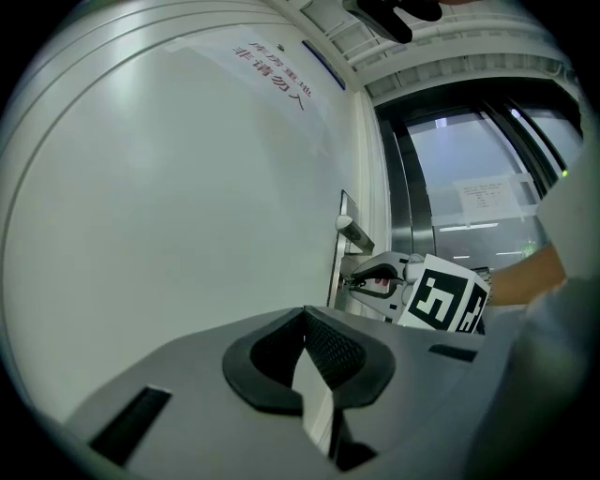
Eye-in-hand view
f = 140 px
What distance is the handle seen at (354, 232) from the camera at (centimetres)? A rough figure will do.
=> 18
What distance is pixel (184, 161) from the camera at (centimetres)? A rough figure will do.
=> 10
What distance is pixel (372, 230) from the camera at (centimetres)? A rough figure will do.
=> 34
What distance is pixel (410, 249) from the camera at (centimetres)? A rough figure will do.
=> 53
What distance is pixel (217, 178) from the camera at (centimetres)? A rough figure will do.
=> 12
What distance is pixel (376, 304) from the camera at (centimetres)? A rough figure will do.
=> 19
